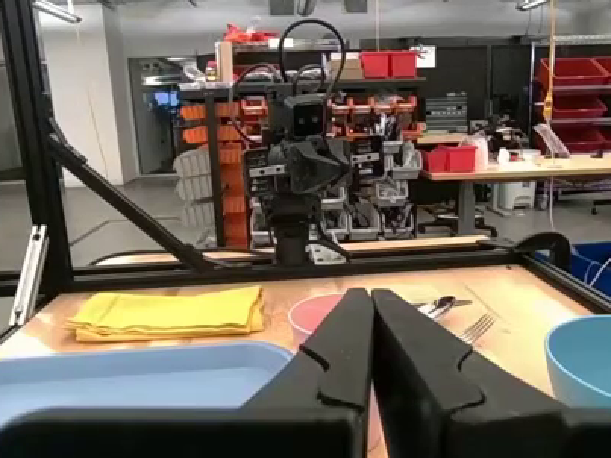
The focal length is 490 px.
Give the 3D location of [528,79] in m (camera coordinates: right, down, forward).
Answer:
(1.855, -1.241, 4.021)

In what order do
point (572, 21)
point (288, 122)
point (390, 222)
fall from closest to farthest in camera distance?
1. point (288, 122)
2. point (390, 222)
3. point (572, 21)

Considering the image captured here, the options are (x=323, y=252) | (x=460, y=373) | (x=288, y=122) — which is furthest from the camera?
(x=323, y=252)

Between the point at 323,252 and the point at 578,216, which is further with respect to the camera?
the point at 578,216

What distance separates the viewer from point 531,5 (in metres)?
4.66

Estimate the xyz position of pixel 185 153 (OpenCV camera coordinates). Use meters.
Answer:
(-0.627, -0.395, 2.606)

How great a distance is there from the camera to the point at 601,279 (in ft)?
8.25

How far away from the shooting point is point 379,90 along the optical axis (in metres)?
2.27

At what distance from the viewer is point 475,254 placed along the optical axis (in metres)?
0.79

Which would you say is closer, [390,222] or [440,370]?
[440,370]

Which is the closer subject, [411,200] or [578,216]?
[411,200]

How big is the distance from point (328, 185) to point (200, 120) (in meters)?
2.15

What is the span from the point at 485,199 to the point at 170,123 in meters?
3.20

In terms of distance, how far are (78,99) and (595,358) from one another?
5.38 m

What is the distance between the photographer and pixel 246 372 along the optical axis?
511 millimetres

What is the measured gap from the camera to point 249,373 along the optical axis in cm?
50.7

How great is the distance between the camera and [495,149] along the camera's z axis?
8.772ft

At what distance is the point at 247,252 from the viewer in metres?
0.85

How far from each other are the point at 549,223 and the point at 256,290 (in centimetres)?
362.7

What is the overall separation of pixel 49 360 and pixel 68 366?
0.070 ft

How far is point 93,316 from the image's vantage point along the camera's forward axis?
2.072 ft

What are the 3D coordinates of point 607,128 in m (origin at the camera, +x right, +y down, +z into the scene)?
(2.484, -0.829, 3.957)

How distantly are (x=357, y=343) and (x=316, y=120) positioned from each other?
1.851 ft
